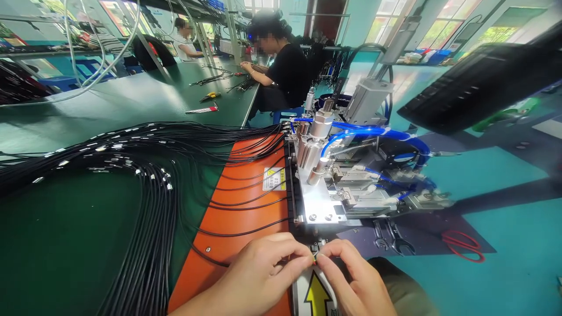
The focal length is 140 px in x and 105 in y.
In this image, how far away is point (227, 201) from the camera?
275mm

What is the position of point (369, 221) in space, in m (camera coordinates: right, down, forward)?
(0.235, 0.222, 0.377)

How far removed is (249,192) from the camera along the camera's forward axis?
0.295m

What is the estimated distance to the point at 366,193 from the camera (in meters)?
0.261

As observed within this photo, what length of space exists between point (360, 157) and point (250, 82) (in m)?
1.045

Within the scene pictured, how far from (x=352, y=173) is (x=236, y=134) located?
0.373m

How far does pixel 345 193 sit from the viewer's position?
24.3 centimetres

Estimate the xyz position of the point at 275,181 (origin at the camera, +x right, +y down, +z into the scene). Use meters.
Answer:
(-0.017, 0.066, 0.318)

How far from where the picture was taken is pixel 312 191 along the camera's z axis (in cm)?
21.4

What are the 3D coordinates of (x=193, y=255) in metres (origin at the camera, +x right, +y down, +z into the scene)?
(-0.134, 0.191, 0.208)

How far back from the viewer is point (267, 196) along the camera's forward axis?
0.286 metres

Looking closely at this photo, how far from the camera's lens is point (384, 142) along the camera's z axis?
0.878ft

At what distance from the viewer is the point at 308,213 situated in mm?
187

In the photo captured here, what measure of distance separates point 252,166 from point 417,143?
1.066ft

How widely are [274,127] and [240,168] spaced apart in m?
0.236

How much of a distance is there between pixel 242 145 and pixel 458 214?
689 millimetres

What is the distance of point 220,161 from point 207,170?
0.139 ft

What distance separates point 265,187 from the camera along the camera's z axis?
304mm
